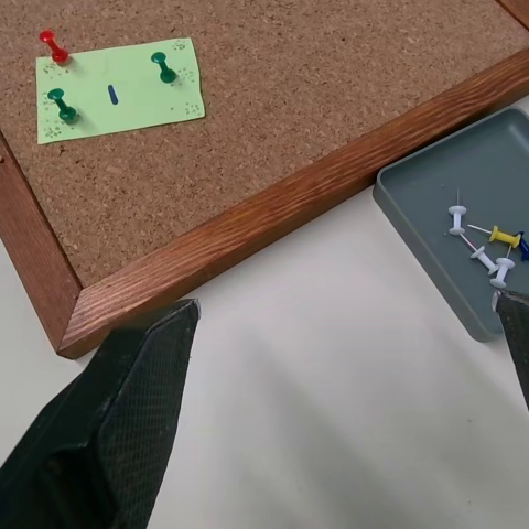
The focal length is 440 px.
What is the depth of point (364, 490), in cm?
17.1
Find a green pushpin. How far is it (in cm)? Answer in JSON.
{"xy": [166, 76], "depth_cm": 21.0}
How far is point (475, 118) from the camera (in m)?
0.224
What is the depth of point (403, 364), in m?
0.189
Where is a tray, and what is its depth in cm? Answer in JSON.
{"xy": [517, 184], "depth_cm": 22.0}
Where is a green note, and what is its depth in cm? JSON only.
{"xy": [150, 101], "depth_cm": 20.7}
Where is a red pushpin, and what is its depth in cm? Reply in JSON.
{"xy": [60, 55], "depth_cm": 20.6}
